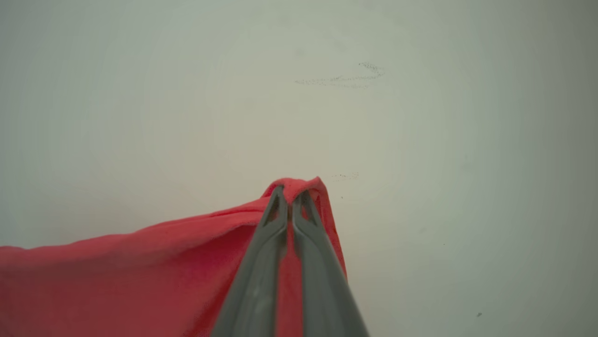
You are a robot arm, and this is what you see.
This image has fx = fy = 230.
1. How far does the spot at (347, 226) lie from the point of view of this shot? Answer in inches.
~10.8 inches
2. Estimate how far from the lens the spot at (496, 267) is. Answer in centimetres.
~25.8 centimetres
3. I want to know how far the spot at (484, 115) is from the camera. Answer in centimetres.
~29.0 centimetres
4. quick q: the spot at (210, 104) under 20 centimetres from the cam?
nope
